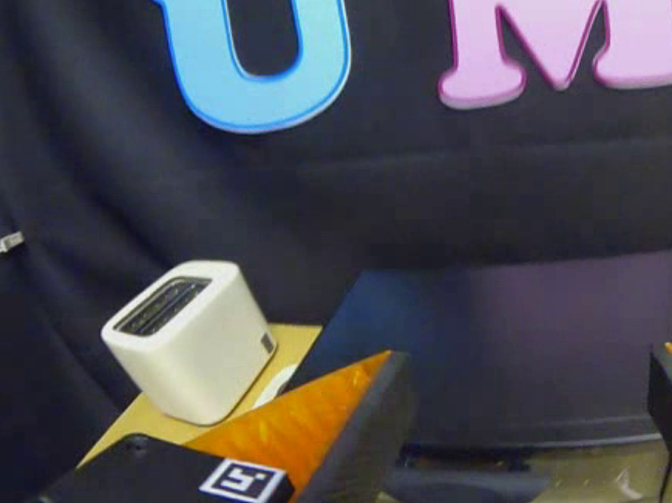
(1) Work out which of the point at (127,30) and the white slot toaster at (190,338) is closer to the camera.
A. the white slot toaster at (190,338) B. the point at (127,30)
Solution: A.
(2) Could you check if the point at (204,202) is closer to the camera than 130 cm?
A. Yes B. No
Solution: A.
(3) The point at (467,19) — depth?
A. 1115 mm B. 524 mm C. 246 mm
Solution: B.
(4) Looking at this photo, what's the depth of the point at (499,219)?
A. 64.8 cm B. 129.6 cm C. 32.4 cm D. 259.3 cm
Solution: A.
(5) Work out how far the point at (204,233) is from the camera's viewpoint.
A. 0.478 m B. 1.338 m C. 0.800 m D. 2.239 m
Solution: C.
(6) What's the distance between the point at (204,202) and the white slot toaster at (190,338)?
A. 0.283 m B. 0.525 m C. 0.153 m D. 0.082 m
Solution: A.
